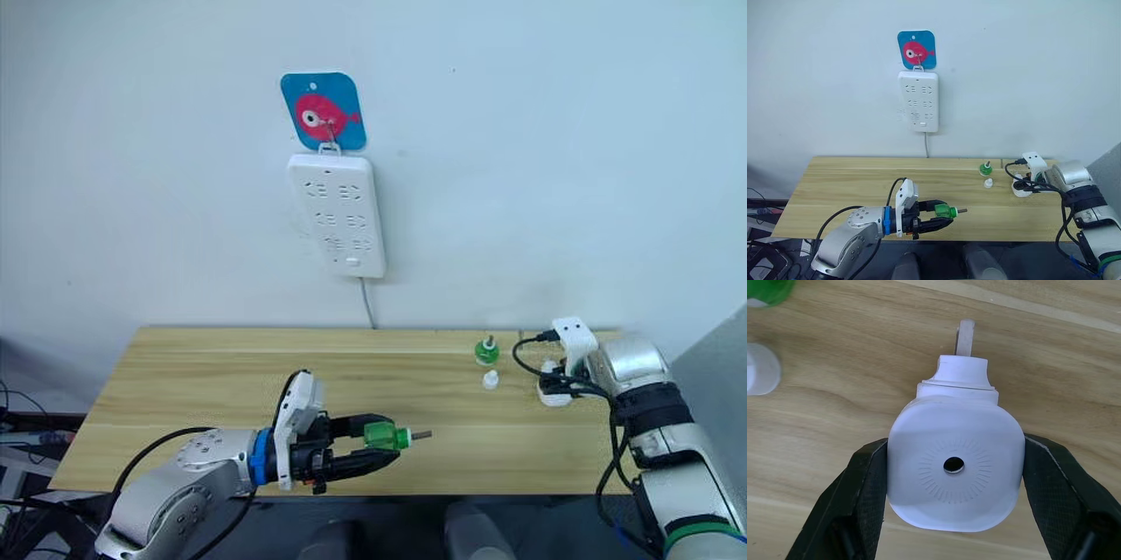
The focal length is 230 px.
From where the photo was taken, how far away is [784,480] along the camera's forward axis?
14.8 cm

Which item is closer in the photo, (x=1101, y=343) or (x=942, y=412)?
(x=942, y=412)

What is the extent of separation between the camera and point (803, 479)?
148mm

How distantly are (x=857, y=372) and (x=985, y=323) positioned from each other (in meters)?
0.075

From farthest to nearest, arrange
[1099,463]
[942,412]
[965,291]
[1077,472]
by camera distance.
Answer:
1. [1099,463]
2. [965,291]
3. [942,412]
4. [1077,472]

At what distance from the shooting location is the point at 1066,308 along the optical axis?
0.398 feet

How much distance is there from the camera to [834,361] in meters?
0.126

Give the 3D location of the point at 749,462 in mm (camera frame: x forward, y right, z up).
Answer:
(144, -118, -27)

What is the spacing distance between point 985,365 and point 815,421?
0.104 meters

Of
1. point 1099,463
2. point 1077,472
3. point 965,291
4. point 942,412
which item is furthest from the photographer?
point 1099,463

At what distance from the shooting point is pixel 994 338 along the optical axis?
125 millimetres

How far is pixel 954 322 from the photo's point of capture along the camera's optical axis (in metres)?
0.122

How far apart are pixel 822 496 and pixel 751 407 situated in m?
0.106

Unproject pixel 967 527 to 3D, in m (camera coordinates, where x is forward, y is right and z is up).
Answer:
(0.092, 0.013, -0.043)

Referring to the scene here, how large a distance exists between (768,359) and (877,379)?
0.055 metres

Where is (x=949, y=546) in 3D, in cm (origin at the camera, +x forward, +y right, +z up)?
(16.5, 1.1, -9.1)

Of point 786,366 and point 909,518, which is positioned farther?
point 786,366

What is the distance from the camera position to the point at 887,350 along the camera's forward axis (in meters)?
0.125

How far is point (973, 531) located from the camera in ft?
0.305

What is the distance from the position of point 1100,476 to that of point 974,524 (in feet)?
0.352

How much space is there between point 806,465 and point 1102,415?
186 millimetres

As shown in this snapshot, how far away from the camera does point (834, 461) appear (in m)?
0.144

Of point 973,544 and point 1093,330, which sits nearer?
point 1093,330
